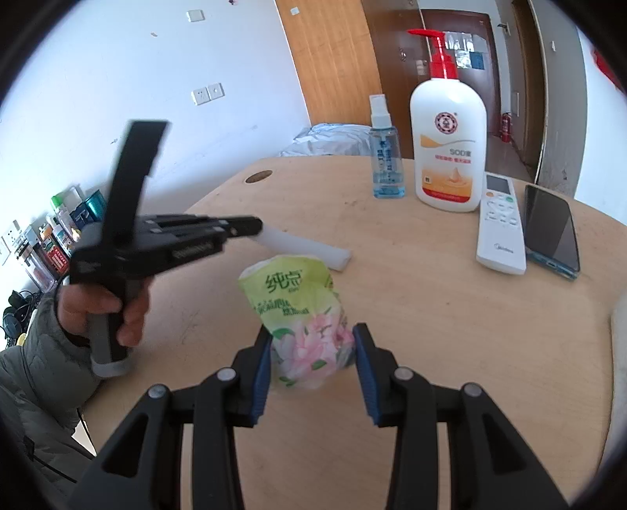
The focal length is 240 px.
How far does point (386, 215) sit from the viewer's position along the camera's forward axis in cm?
25.7

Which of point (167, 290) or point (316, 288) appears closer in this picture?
point (316, 288)

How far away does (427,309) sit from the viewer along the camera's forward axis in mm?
163

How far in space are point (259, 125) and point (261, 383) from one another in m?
1.47

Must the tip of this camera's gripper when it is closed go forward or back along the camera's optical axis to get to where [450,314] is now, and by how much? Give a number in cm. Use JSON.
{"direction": "forward", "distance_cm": 2.5}

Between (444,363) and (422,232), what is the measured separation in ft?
0.45

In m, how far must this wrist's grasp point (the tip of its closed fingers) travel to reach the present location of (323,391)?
0.04

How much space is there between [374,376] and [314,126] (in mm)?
1792

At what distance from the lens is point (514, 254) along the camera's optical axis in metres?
0.15

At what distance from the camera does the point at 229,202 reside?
0.39 metres

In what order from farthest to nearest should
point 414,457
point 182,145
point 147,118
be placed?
point 182,145, point 147,118, point 414,457

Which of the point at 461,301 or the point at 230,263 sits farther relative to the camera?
the point at 230,263

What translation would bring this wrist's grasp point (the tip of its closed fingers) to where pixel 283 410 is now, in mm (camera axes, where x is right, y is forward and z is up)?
(-21, 6, -56)

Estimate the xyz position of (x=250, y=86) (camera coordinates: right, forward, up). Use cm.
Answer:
(-36.7, 105.9, 103.4)

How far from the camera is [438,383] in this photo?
4.83 inches

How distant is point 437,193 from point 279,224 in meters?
0.19

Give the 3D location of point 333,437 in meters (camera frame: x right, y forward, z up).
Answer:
(0.011, 0.116, -0.100)

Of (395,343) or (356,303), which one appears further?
(356,303)

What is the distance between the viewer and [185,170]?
96.5 cm

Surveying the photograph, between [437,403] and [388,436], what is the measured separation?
69mm

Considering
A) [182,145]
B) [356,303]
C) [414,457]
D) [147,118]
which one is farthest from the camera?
[182,145]

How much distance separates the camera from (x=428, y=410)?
0.06 m

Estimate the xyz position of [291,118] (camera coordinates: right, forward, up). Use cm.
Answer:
(-15.1, 139.8, 100.5)

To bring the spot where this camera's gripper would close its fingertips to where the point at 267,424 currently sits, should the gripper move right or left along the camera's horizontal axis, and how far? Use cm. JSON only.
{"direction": "left", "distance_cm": 3.1}

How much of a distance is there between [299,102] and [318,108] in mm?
138

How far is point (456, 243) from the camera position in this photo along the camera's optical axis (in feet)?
0.66

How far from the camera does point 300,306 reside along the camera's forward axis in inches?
4.49
